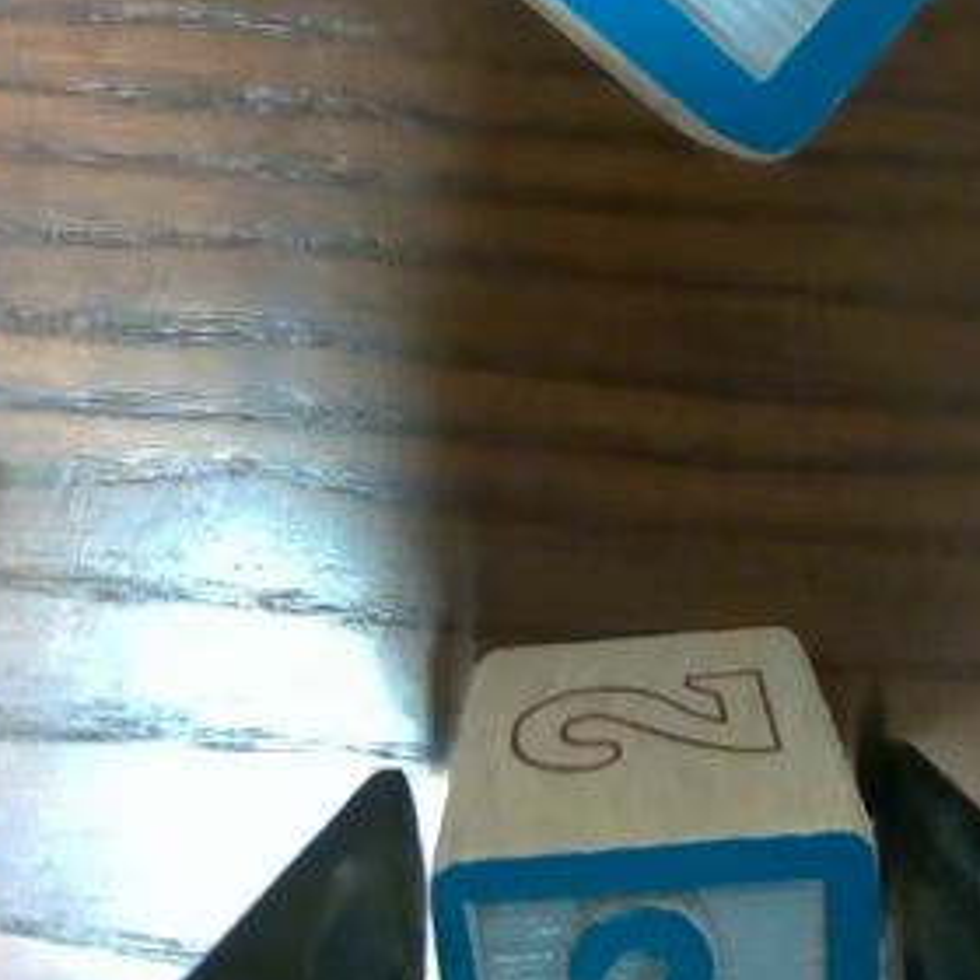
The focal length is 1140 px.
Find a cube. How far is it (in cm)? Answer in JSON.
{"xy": [652, 883], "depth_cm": 7.3}
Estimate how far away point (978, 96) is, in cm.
9.0
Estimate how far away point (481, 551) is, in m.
0.100
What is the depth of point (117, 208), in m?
0.091
